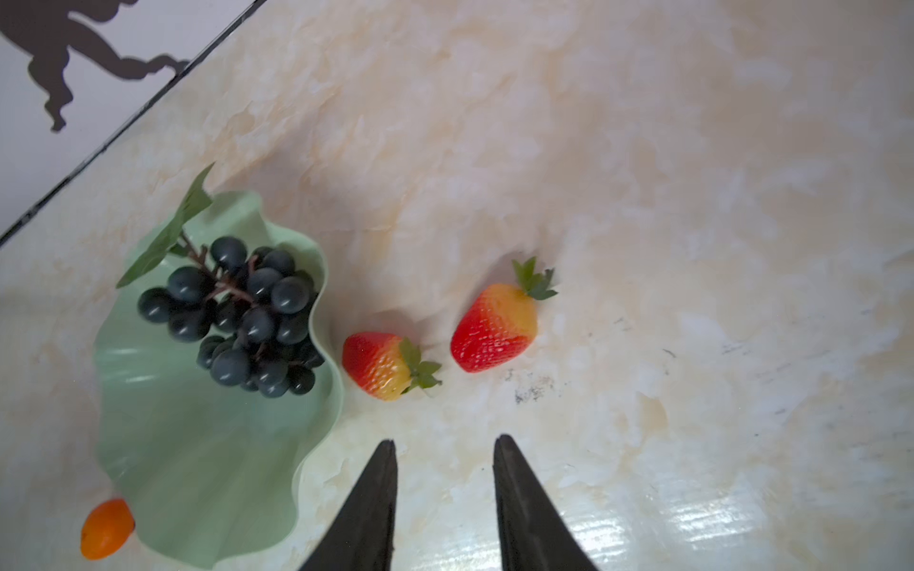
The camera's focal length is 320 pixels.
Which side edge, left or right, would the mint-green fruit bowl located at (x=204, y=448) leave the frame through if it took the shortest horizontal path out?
Left.
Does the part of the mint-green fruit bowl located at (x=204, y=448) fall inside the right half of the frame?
No.
